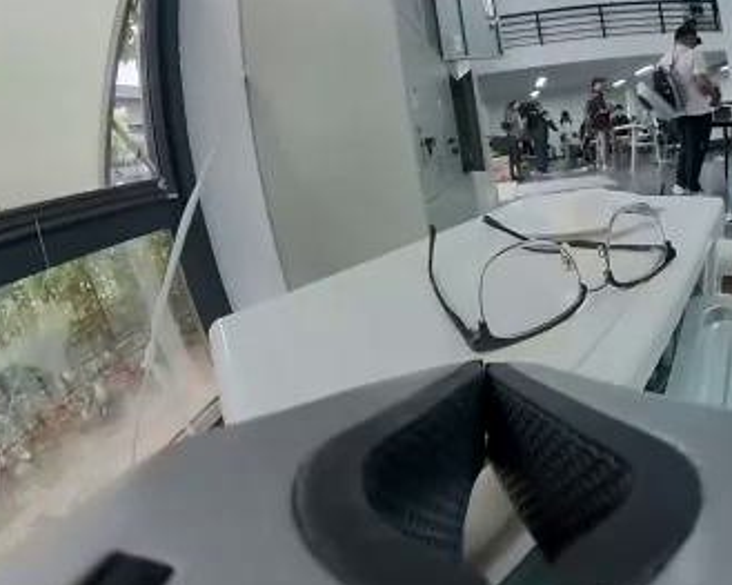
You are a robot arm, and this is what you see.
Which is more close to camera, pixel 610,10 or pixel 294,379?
Pixel 294,379.
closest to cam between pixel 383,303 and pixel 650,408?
Pixel 650,408.
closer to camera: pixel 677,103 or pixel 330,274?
Pixel 330,274.
